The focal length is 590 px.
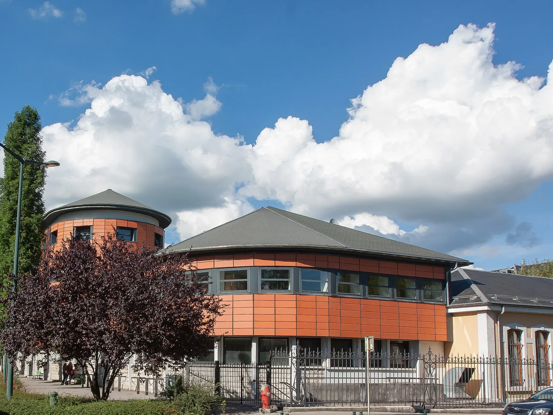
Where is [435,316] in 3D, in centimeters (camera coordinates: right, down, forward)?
(775, 531, 2877)

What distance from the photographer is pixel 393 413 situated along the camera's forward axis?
70.0 ft

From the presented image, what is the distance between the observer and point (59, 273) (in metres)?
17.7

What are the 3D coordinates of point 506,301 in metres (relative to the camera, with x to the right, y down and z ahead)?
(11.01, 4.52, 28.18)

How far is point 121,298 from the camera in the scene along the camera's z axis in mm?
16871

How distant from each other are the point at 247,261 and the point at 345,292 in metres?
4.61

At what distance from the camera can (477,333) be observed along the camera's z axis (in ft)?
91.6

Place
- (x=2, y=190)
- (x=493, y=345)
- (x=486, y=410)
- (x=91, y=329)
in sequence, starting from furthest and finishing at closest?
(x=2, y=190) → (x=493, y=345) → (x=486, y=410) → (x=91, y=329)

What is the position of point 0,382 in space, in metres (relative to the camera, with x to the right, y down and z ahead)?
(-12.14, 7.71, 25.83)

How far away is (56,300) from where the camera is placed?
1712cm

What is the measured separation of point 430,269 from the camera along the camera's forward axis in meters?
29.0

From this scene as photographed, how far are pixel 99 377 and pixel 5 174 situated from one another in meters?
13.7

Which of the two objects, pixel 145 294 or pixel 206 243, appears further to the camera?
pixel 206 243

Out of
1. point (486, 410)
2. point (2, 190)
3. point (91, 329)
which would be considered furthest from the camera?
point (2, 190)

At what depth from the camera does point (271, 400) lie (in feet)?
77.9

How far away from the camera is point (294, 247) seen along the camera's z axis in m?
25.1

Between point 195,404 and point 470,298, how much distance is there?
15991 millimetres

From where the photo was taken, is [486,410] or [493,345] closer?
[486,410]

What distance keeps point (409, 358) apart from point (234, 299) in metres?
7.73

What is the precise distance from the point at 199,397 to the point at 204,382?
212 inches

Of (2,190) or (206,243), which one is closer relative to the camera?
(206,243)

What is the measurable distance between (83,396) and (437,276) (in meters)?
17.2

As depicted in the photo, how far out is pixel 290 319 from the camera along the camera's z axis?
2505cm
